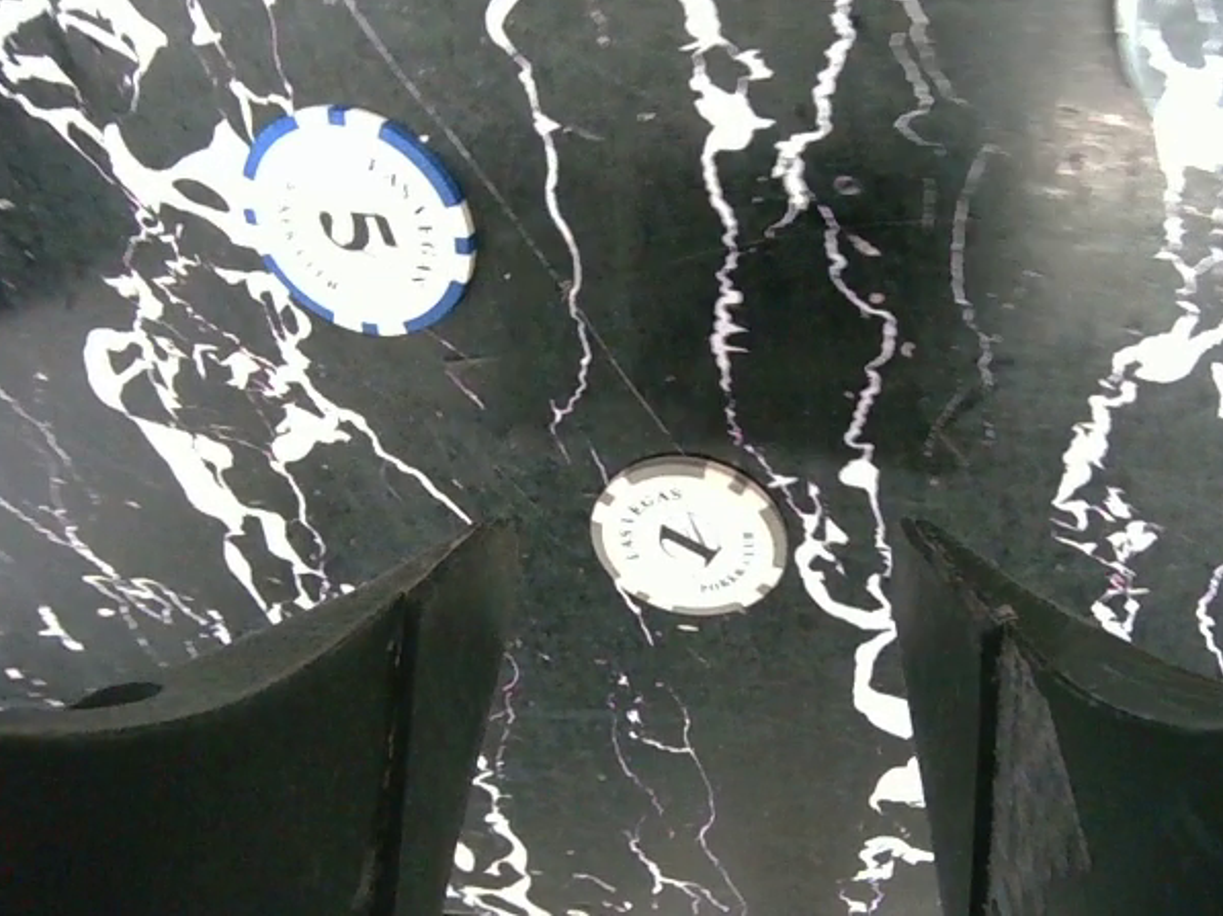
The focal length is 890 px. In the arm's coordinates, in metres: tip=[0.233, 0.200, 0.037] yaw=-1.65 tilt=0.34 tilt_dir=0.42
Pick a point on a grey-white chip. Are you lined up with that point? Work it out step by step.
Grey-white chip: pixel (689, 531)
Where the gripper would land: (721, 463)
Offset right in the image: about -0.007 m
Offset up in the image: about -0.018 m
Image right, in the arm's axes = (cos(yaw), sin(yaw)) = (cos(-1.65), sin(-1.65)) = (-0.079, -0.997)
Image up, in the arm's axes = (-sin(yaw), cos(yaw)) = (0.997, -0.079)
Move = offset right * image right + offset up * image up = -0.007 * (-0.079, -0.997) + (-0.018) * (0.997, -0.079) = (-0.017, 0.008) m
New position = tip + move = (0.233, 0.200) + (-0.017, 0.008) = (0.216, 0.208) m
Length of the move = sqrt((-0.017)^2 + 0.008^2) = 0.019 m
Lined up (within 0.02 m)? 0.019 < 0.02, so yes
